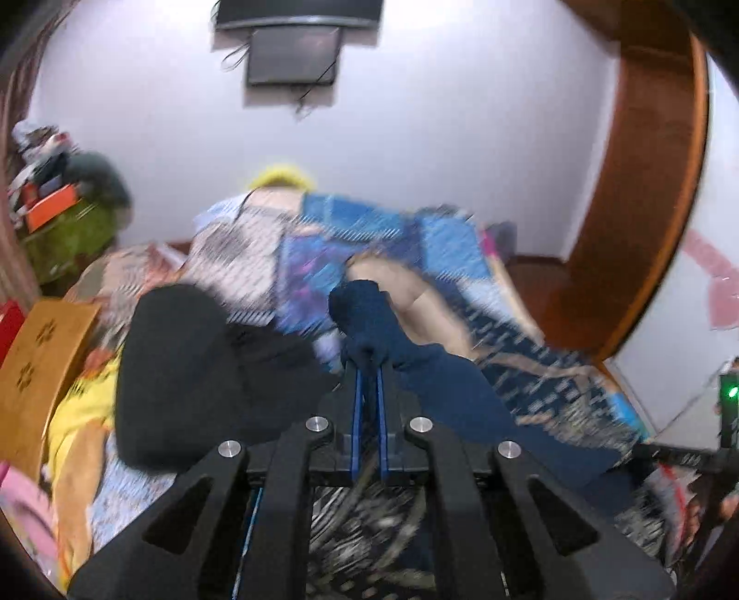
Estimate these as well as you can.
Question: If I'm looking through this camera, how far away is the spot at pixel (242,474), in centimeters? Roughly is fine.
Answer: 6

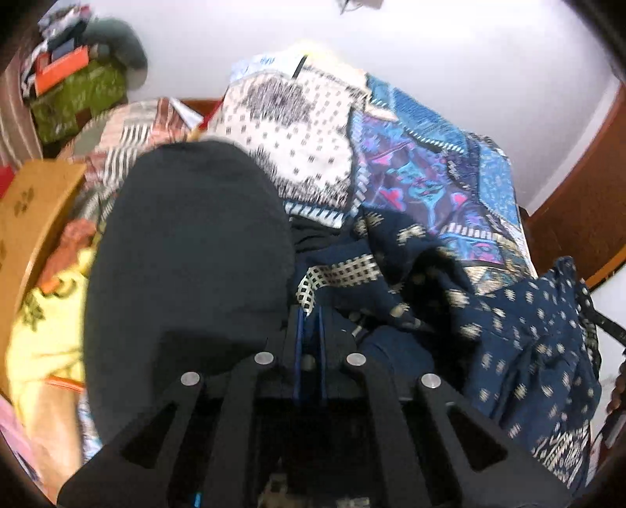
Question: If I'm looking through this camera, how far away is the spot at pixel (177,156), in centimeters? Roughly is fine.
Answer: 16

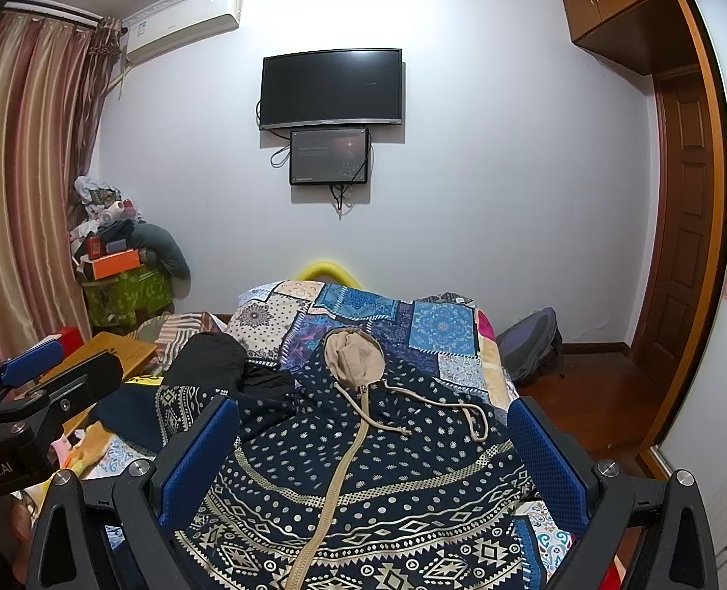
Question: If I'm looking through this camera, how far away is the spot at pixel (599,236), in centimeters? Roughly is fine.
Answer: 154

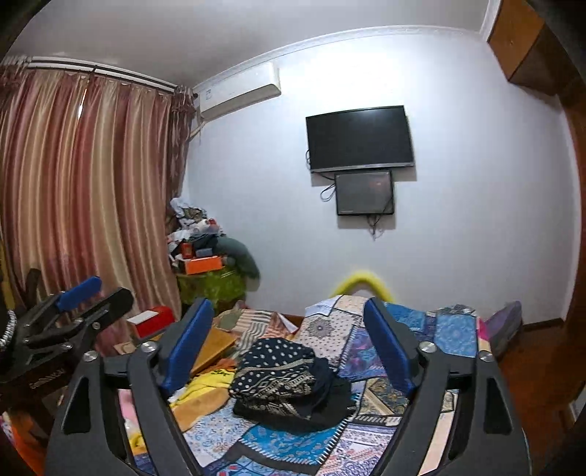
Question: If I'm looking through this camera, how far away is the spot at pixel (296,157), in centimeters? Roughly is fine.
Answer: 159

